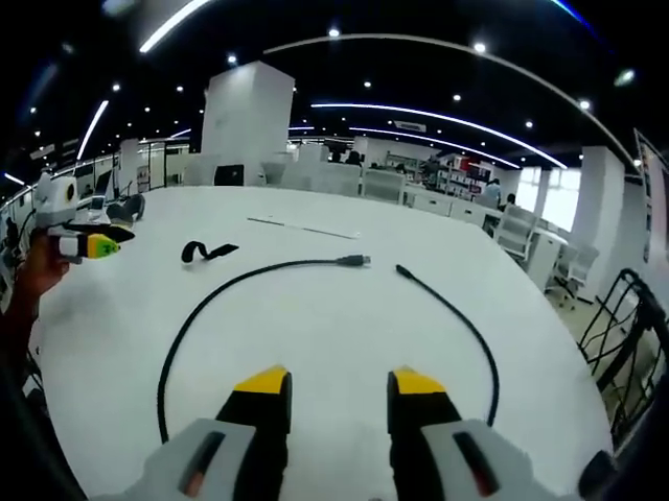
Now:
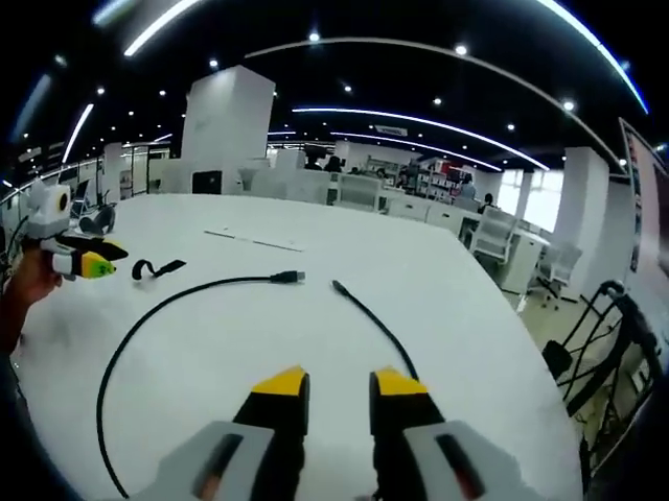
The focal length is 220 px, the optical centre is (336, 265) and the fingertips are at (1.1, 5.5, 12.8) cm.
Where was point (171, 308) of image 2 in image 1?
[236, 290]
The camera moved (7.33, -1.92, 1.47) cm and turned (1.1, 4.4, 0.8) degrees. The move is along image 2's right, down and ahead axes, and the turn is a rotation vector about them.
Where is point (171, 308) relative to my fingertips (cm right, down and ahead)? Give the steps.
Same point in image 1: (236, 290)
Lens distortion: too large to triangulate
Depth by eye ~ 22.8 cm
Right of the camera ~ -21.8 cm
Down from the camera ~ 5.7 cm
From the fingertips = (right, down, depth) - fingertips = (-21.8, 5.7, 22.8) - (1.1, 5.5, 12.8) = (-22.9, 0.2, 10.0) cm
If I closed now, would that point be between the fingertips? no
